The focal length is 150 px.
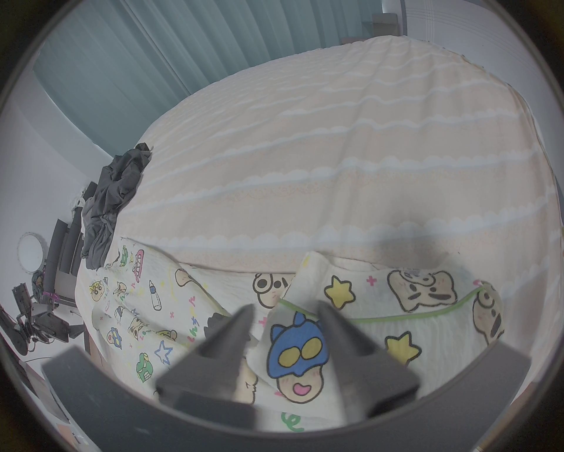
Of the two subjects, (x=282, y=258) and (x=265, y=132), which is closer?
(x=282, y=258)

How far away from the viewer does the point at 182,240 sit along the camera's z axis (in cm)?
18.3

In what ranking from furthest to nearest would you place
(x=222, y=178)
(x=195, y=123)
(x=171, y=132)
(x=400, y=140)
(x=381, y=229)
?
(x=171, y=132) > (x=195, y=123) > (x=222, y=178) > (x=400, y=140) > (x=381, y=229)

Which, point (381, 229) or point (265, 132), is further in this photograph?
point (265, 132)

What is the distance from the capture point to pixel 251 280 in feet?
0.421

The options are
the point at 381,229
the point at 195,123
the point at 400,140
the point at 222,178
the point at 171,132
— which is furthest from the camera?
the point at 171,132

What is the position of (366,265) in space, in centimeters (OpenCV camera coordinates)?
(6.7, 3.1, 10.9)

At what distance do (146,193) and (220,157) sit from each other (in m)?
0.247

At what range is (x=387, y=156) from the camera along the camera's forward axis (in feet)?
0.462

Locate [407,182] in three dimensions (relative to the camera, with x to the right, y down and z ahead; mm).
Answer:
(128, -45, 124)

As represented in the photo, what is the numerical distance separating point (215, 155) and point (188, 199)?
0.092 meters

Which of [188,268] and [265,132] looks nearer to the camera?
[188,268]

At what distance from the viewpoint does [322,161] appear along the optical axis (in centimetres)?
16.5

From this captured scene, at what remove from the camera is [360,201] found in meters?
0.132

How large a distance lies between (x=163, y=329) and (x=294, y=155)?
266 mm

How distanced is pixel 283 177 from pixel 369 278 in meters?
0.136

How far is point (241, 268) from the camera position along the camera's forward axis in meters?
0.142

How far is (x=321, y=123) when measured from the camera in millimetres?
195

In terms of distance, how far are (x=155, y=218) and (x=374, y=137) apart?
1.214 feet

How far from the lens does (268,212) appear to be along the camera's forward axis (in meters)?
0.159

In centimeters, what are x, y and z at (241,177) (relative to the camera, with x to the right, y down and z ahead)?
(-5.3, -6.5, 19.5)

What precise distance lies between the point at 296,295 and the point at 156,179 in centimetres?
42.3

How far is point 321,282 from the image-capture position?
0.339 feet
